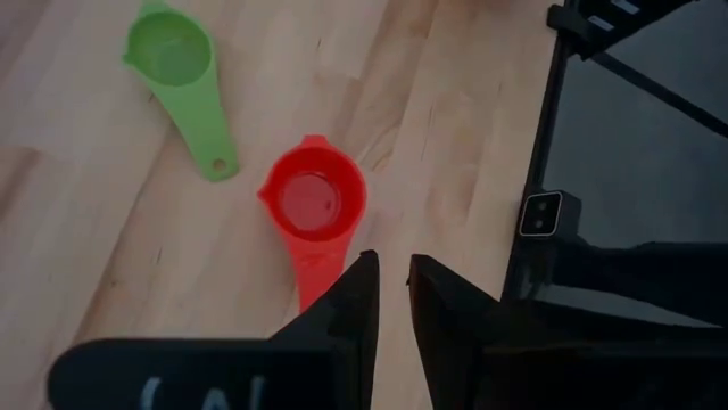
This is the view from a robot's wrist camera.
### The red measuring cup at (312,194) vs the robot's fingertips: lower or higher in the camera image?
In the camera image, the red measuring cup at (312,194) appears higher than the robot's fingertips.

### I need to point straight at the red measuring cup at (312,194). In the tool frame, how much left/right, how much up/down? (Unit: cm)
The alignment correction needed for the red measuring cup at (312,194) in the gripper frame is 5.7 centimetres left and 4.1 centimetres down.

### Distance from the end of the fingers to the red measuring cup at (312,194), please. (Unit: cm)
Around 21.7 centimetres to the red measuring cup at (312,194).

